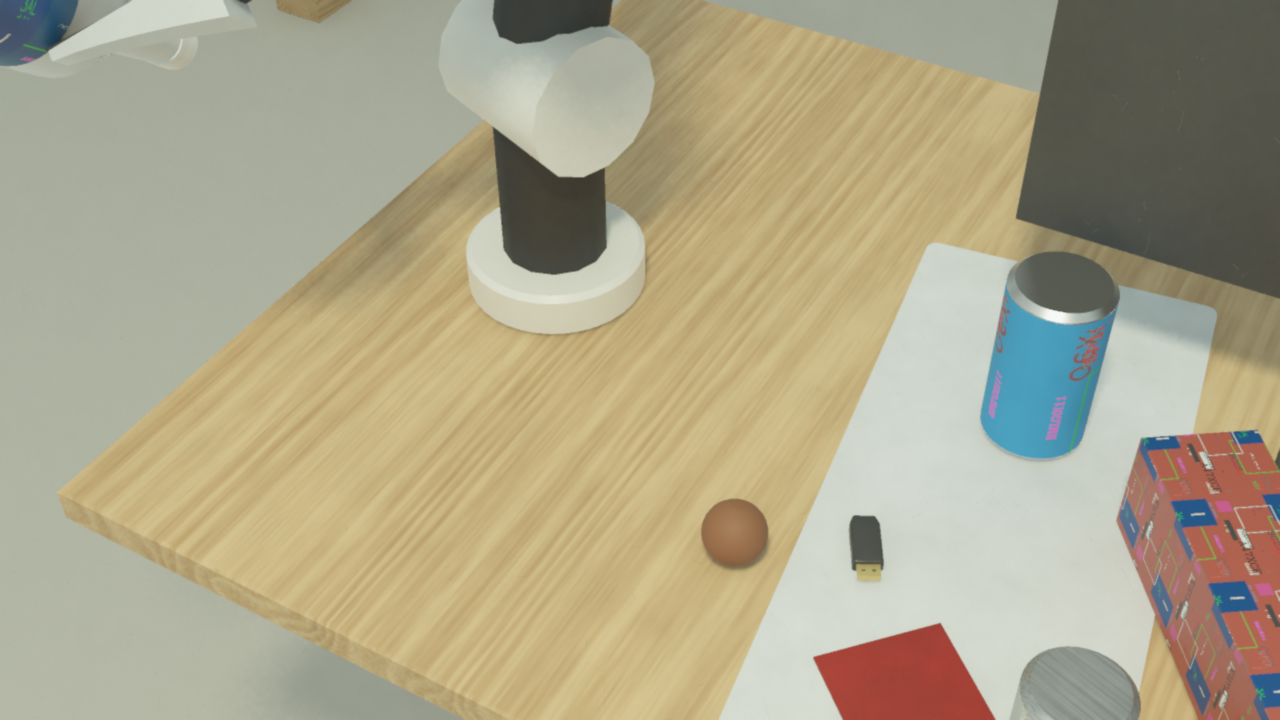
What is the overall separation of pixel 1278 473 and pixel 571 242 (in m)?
0.467

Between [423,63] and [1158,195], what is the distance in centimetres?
207.5

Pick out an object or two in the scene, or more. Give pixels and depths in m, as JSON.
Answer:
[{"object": "plug", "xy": [866, 547], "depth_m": 0.907}, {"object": "ball", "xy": [734, 532], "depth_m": 0.887}]

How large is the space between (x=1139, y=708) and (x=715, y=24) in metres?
0.843

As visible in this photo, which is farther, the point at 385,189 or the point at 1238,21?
the point at 385,189

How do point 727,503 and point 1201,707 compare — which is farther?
point 727,503

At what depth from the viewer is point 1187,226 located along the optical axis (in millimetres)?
909

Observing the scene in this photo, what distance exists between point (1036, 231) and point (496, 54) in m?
0.441

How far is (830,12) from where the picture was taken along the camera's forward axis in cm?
292.9

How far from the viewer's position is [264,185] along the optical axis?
2534 mm

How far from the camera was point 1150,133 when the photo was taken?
2.902 ft

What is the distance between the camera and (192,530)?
3.077ft

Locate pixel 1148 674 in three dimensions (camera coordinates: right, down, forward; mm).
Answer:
(283, 175, 854)

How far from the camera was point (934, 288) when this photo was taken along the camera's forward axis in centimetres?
109.7

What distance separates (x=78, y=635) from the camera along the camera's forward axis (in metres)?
1.858

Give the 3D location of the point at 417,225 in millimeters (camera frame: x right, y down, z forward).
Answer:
(-168, -102, 1161)

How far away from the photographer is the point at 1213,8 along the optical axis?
2.695ft

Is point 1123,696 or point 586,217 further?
point 586,217
